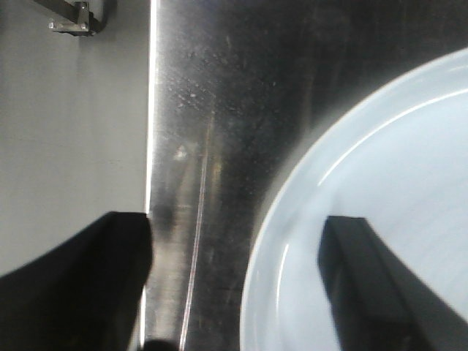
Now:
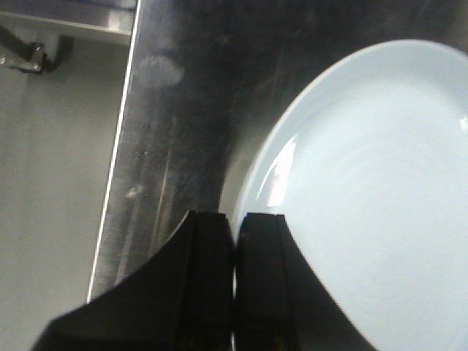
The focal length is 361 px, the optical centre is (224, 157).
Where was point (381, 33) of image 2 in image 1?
out of view
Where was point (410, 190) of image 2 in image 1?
out of view
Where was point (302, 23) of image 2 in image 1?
out of view
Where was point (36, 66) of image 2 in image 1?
[84, 27]
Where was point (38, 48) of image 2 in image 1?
[83, 7]
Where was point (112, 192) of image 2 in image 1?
[155, 155]
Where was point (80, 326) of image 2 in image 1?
on the gripper
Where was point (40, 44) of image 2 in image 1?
[84, 2]
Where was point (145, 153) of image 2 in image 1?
[193, 95]
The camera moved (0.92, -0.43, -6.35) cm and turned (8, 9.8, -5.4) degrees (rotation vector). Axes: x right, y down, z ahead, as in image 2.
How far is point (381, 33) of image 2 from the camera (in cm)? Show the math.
Same point in image 1: out of view, so can't triangulate
Depth by eye ≈ 21.5 cm
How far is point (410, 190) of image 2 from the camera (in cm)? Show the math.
Same point in image 1: out of view, so can't triangulate
Depth by eye ≈ 17.9 cm
